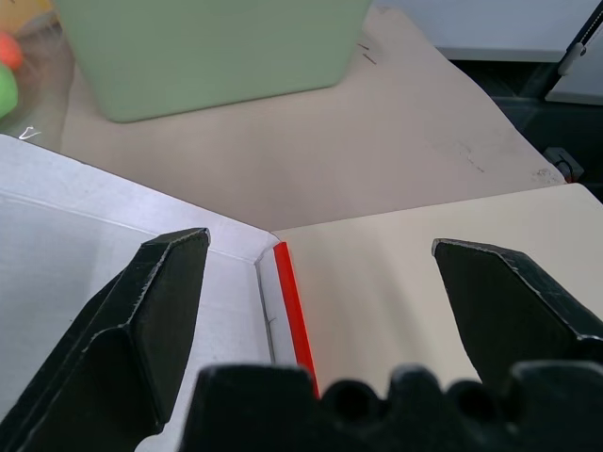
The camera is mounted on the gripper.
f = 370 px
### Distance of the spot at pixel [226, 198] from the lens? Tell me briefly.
Approximately 10.3 inches.

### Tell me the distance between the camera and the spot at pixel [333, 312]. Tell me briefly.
Around 8.3 inches.

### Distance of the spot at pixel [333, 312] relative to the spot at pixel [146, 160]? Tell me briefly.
Around 7.0 inches.

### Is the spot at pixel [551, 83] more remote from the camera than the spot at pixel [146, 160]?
yes

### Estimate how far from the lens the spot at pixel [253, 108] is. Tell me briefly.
About 13.3 inches.

